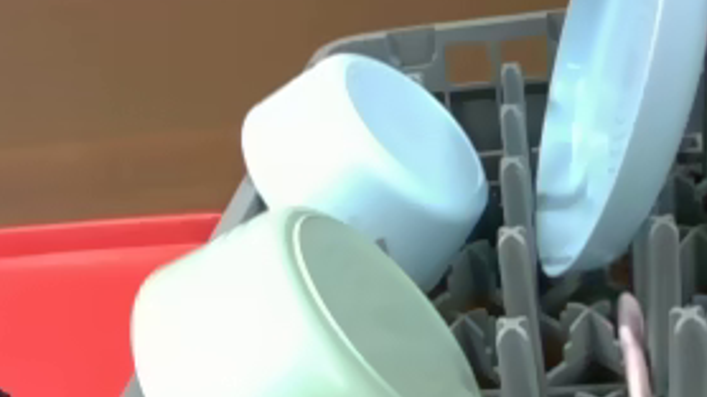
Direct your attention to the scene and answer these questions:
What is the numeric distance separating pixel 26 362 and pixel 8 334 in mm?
35

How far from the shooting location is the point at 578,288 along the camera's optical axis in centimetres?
37.7

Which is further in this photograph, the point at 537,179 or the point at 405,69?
the point at 405,69

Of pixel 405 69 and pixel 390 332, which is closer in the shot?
pixel 390 332

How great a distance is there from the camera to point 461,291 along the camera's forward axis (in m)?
0.398

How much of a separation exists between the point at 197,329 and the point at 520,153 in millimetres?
241

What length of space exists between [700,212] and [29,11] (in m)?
0.517

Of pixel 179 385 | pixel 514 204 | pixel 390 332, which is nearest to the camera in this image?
pixel 179 385

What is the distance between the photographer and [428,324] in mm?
280

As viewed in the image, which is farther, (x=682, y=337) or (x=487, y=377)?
(x=487, y=377)

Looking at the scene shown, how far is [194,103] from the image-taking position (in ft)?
2.206

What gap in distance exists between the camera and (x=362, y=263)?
271 millimetres

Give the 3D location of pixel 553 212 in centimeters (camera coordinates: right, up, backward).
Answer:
(10.0, -0.7, -40.8)

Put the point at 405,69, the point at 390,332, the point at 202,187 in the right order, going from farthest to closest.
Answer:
the point at 202,187 > the point at 405,69 > the point at 390,332

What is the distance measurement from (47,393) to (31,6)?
0.352 metres

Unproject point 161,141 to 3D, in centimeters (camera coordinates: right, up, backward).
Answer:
(-15.3, 4.7, -67.6)

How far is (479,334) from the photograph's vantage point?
356 millimetres

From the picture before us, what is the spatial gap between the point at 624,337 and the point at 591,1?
184 mm

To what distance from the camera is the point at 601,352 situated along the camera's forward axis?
0.345m

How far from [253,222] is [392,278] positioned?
5.4 centimetres

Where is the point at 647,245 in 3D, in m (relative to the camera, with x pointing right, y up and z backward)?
(0.105, -0.017, -0.290)

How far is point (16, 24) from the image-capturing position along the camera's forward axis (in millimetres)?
662

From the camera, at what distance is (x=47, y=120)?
0.703 m
